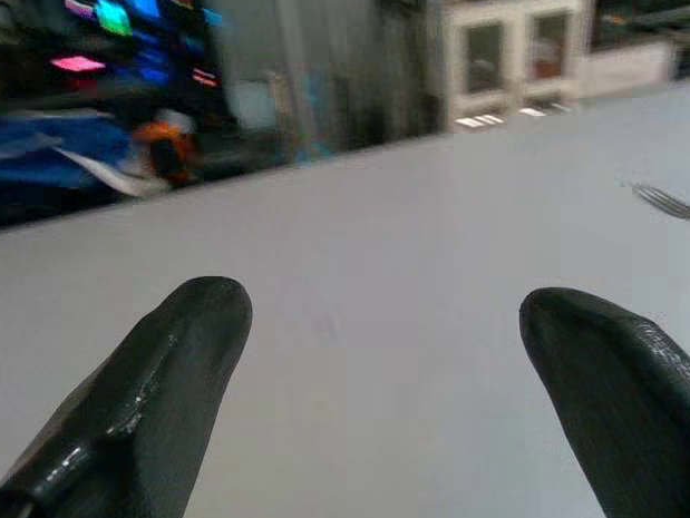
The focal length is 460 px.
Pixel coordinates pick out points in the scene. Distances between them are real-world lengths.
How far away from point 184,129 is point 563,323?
96.5cm

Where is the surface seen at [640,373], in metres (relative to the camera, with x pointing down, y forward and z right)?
(0.017, 0.066, 0.043)

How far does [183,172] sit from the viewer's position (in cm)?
83.2

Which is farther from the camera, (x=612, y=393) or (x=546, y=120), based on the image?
(x=546, y=120)

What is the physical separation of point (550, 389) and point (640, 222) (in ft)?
1.286

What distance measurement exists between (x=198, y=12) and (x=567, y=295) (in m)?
1.186

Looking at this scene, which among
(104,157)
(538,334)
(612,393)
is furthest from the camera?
(104,157)

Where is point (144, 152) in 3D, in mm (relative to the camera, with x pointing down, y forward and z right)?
(-191, 818, -358)

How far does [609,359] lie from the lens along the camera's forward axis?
72 mm

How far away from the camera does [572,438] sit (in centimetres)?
8.6

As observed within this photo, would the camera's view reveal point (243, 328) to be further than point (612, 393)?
Yes

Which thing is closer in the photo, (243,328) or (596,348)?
(596,348)

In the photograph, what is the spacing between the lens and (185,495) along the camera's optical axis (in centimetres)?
7.4

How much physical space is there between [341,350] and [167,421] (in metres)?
0.244

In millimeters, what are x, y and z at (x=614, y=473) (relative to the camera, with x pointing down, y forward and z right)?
(35, 73, 44)

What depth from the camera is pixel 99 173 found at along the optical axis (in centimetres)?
76.1

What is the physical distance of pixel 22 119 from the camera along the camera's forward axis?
801 millimetres

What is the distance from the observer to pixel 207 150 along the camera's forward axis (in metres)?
0.853

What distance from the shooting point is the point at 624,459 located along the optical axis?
0.070 meters

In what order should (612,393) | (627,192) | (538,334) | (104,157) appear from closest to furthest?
(612,393), (538,334), (627,192), (104,157)

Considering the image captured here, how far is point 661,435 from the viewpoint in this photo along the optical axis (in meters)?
0.062
